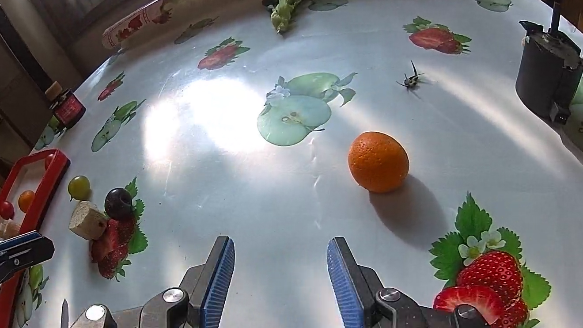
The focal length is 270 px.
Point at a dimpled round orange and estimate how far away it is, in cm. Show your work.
Location: (378, 162)
Edges: (361, 186), (394, 138)
Apparent span = √((394 - 361)² + (186 - 138)²) = 58 px
Physical span ≈ 3.2 cm
Distance = focal length · physical span / apparent span = 270 · 3.2 / 58 = 14.9 cm
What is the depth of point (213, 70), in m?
0.314
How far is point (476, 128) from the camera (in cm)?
15.6
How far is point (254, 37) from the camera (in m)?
0.338
